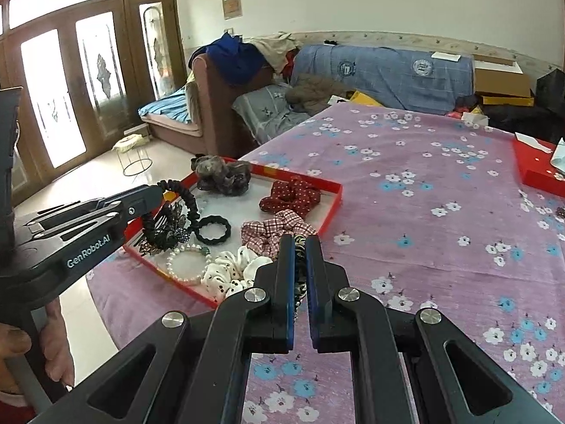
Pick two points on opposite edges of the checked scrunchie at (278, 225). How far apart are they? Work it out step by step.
True span ≈ 8.2 cm
Edge pixels: (248, 248), (299, 216)
Apparent span = sqrt((299 - 248)^2 + (248 - 216)^2) = 60 px
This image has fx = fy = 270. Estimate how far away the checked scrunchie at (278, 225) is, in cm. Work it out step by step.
Distance from the camera = focal length * true span / apparent span = 270 * 8.2 / 60 = 36.9 cm
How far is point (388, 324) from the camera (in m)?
0.064
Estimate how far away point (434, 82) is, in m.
1.470
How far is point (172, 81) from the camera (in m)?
3.425
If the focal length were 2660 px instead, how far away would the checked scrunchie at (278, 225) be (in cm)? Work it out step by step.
Distance from the camera = focal length * true span / apparent span = 2660 * 8.2 / 60 = 363.5 cm
